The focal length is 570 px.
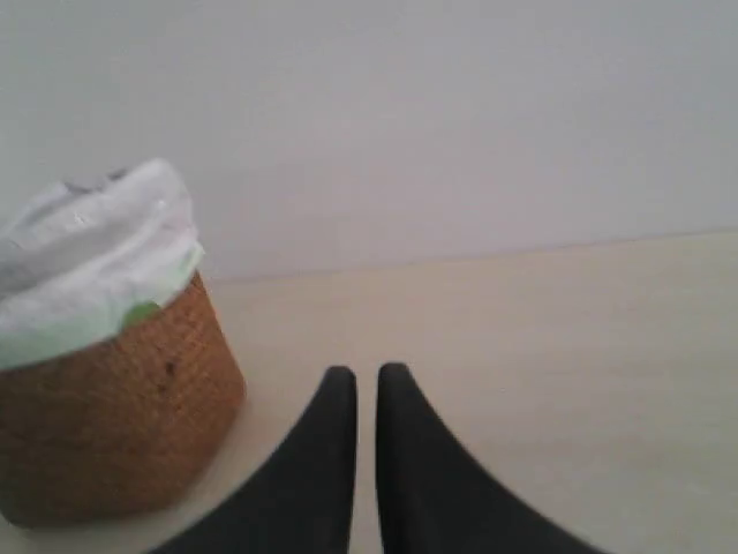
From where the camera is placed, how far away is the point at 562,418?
1.376 ft

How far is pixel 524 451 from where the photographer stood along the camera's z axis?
40.0 centimetres

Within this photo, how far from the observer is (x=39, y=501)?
1.409 feet

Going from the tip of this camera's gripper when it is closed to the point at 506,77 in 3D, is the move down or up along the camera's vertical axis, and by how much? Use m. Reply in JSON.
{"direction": "up", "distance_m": 0.217}

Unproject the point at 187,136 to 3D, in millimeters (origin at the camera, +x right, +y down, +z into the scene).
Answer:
(-243, -158, 770)

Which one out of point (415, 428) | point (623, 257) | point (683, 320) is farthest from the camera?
point (623, 257)

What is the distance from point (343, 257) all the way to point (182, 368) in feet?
1.19

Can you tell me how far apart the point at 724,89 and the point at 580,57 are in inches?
5.31

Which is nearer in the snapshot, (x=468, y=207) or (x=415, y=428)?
(x=415, y=428)

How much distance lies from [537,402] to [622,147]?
0.995ft

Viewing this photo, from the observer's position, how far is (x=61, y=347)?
1.229ft

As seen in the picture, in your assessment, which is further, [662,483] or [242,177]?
[242,177]

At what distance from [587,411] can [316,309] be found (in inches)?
14.47

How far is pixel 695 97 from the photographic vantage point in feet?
1.81

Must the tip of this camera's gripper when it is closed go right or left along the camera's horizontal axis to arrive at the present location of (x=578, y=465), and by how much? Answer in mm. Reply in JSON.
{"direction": "right", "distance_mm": 139}

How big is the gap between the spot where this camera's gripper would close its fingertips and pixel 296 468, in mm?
42

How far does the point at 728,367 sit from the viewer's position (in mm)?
421

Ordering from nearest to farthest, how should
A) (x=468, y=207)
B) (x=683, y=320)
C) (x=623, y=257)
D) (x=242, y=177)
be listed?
(x=683, y=320) < (x=623, y=257) < (x=468, y=207) < (x=242, y=177)

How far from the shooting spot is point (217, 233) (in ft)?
2.73

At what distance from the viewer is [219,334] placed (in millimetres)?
515

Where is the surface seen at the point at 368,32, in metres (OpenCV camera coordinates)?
(0.001, -0.243, 0.626)

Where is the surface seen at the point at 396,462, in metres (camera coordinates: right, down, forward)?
(0.004, 0.030, 0.082)

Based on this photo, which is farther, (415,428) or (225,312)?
(225,312)

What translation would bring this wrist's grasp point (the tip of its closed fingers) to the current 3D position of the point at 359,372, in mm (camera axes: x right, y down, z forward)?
(-7, 82, 428)

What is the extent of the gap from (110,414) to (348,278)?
0.41 metres

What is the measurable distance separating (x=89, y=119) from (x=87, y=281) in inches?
20.77

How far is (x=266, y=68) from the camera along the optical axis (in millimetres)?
685
